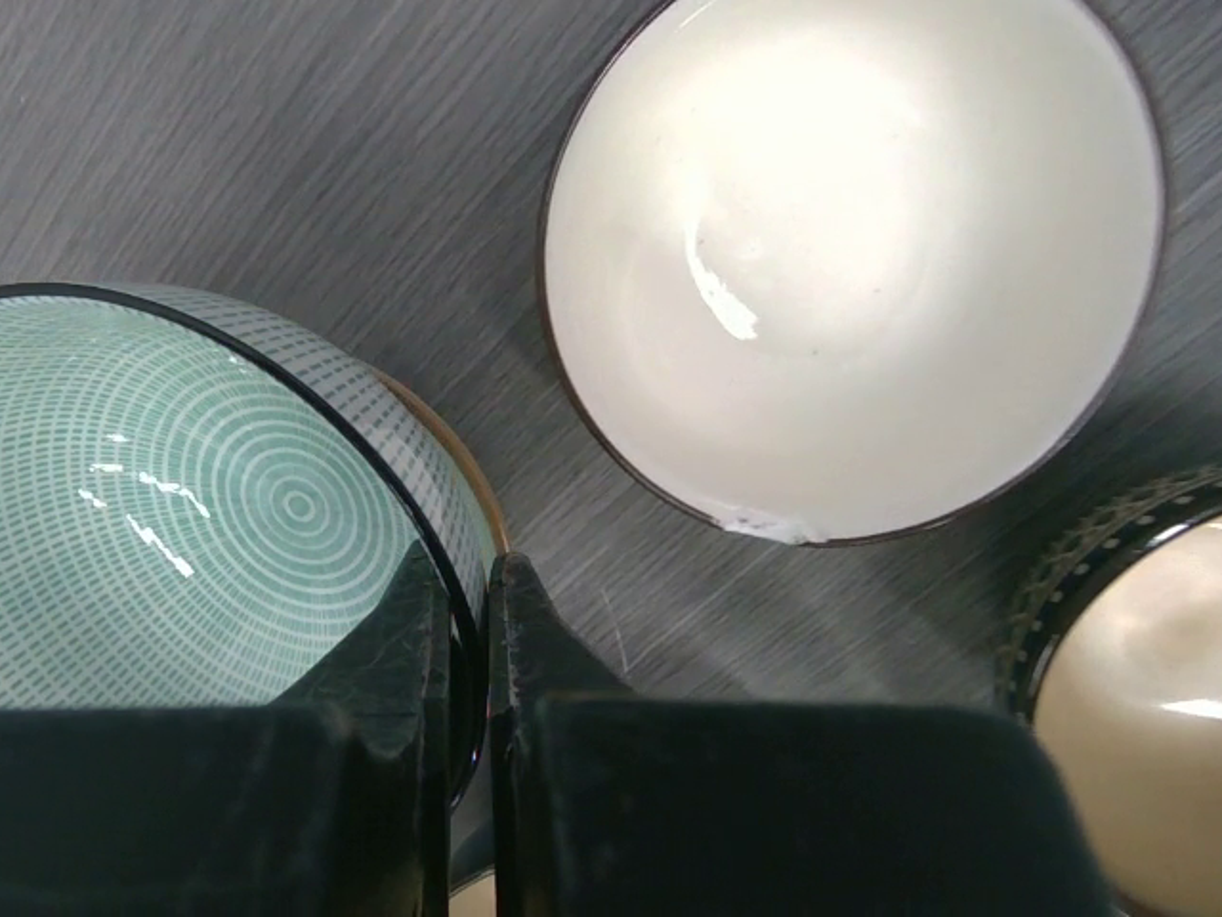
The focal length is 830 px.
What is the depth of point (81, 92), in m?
0.24
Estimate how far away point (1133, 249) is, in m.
0.14
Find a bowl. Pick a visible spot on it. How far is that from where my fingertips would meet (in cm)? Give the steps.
Where the fingertips would meet: at (475, 569), depth ≈ 14.9 cm
Bowl: at (854, 211), depth ≈ 19.9 cm
Forward = object depth - fingertip depth = 19.9 - 14.9 = 5.0 cm
Right of the fingertips ≈ 9.1 cm
Down from the fingertips ≈ -8.1 cm
Straight-line distance = √(forward² + right² + down²) = √(5.0² + 9.1² + (-8.1)²) = 13.2 cm
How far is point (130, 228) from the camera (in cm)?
24.7
